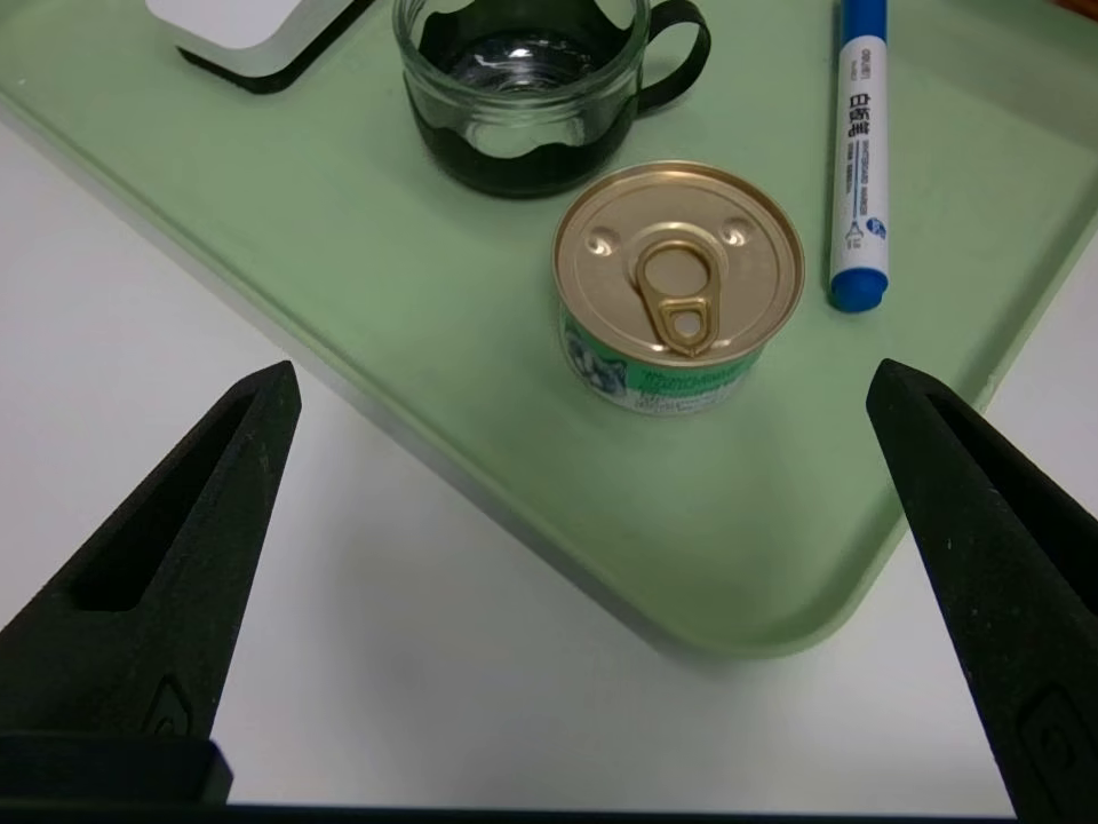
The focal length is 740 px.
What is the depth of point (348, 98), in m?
0.274
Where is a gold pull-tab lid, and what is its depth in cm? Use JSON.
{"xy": [686, 316], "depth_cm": 19.1}
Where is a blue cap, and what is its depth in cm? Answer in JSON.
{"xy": [859, 284], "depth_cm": 21.9}
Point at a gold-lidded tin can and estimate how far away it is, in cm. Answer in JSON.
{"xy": [676, 253], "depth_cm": 20.1}
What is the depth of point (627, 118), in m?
0.232
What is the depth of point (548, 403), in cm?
22.2
